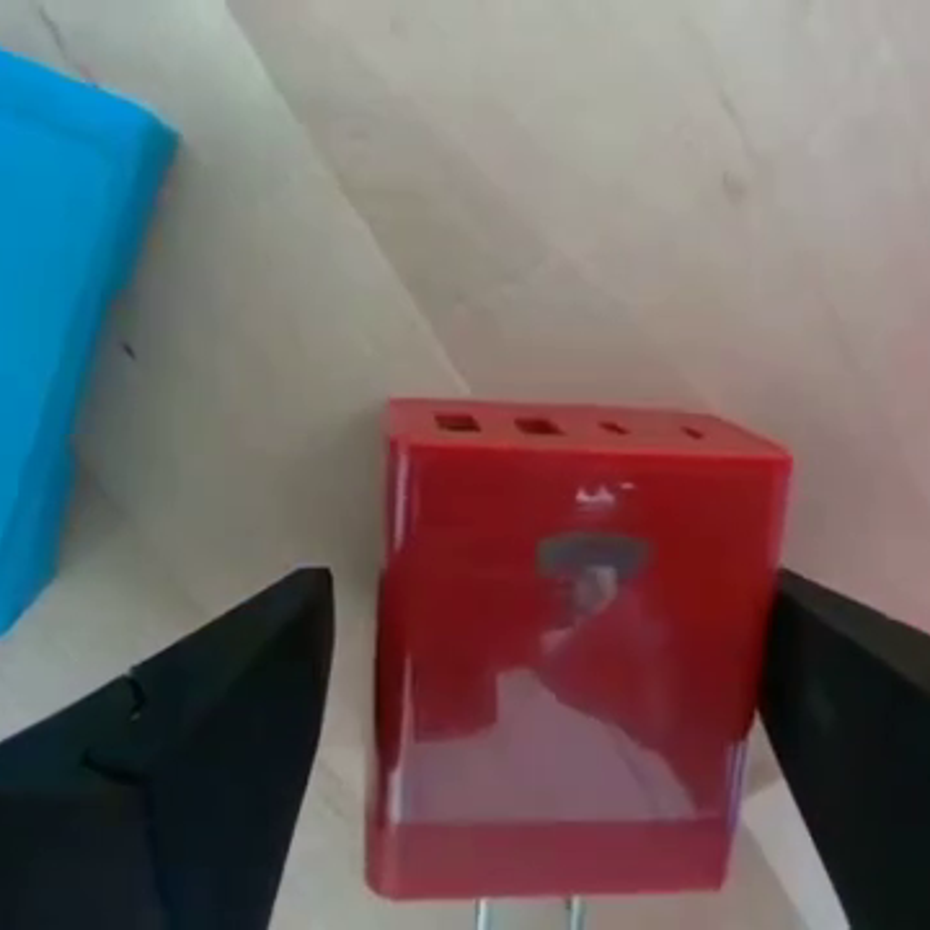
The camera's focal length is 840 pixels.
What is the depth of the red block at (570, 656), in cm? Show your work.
Real size ≈ 4.4 cm
Opposite edges: (377, 647), (761, 665)
Size in the image = √((761 − 377)² + (665 − 647)²) = 384 px
Distance from the camera = focal length × real size / size in the image = 840 × 4.4 / 384 = 9.6 cm
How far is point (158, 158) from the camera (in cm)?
9.3
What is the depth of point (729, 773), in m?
0.099
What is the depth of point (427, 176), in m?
0.103
